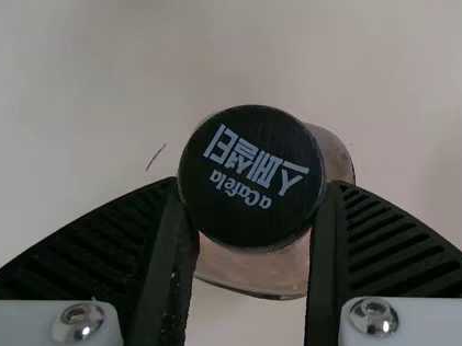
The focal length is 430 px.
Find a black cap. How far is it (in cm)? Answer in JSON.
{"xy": [251, 176], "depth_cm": 10.9}
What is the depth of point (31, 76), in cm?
30.9
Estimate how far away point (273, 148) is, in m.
0.11
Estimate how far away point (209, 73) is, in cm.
31.3
